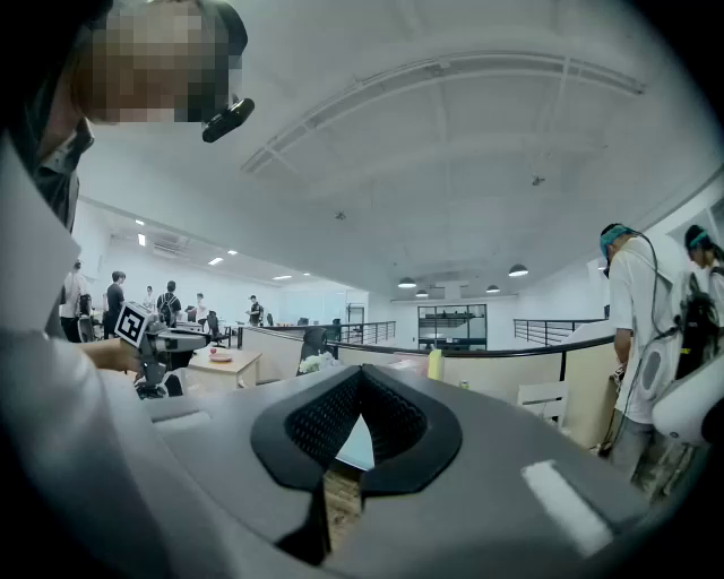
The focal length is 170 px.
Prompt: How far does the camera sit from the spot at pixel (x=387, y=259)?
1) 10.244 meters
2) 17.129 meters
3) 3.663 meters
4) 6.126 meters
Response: 4) 6.126 meters

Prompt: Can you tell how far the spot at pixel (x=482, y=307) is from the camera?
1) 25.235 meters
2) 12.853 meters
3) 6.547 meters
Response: 3) 6.547 meters

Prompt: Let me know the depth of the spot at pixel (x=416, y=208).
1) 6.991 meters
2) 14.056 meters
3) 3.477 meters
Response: 3) 3.477 meters

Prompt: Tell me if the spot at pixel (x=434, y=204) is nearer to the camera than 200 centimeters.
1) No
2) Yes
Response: 1) No

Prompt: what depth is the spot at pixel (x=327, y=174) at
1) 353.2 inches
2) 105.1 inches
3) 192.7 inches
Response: 2) 105.1 inches

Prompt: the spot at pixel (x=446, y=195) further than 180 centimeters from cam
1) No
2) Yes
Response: 2) Yes

